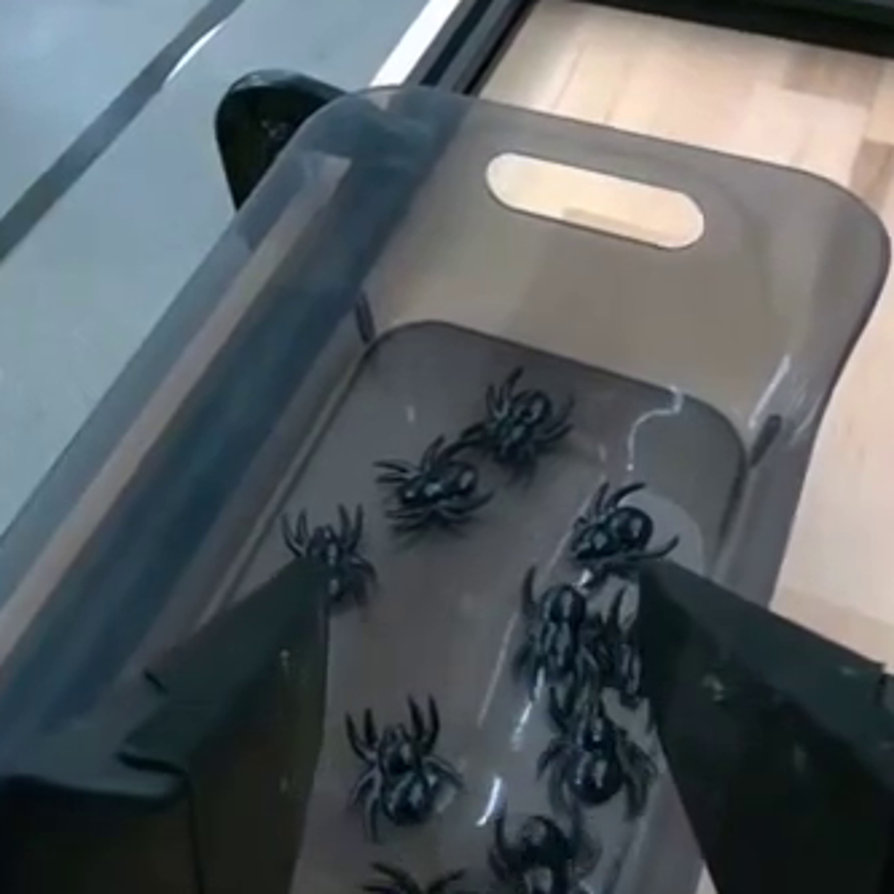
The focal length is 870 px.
Prompt: If the small black plastic spider @ <610, 549> started tipping sideways toward the tiny black toy spider @ <409, 774>, which side of the small black plastic spider @ <610, 549>, left or right as the camera sees it, would need a brace?
Response: left

Prompt: If the small black plastic spider @ <610, 549> should be pushed away from the tiny black toy spider @ <409, 774>, do the fingers go on its right or left side in the camera image?
Response: left

Prompt: Scanning this photo from top to bottom, which do you reach first, the tiny black toy spider @ <409, 774> or the small black plastic spider @ <610, 549>?
Response: the small black plastic spider

